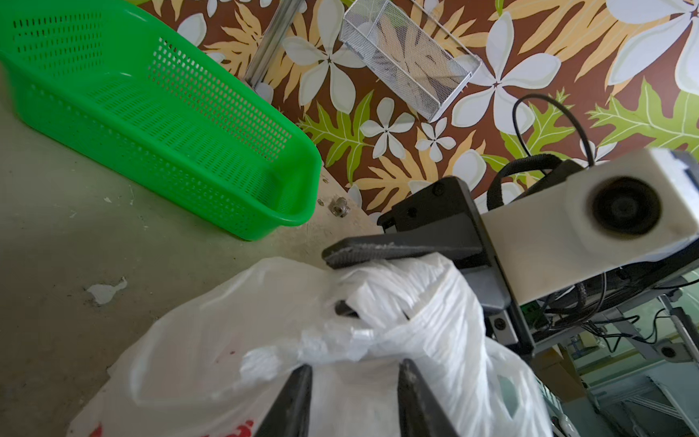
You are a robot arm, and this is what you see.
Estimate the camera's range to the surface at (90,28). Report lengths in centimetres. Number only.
38.3
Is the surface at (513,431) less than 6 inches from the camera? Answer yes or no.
Yes.
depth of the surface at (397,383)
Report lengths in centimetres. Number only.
9.6
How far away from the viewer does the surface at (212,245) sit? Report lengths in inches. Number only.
14.9
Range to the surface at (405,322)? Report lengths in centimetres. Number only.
9.2
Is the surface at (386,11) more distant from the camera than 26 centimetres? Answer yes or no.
Yes.
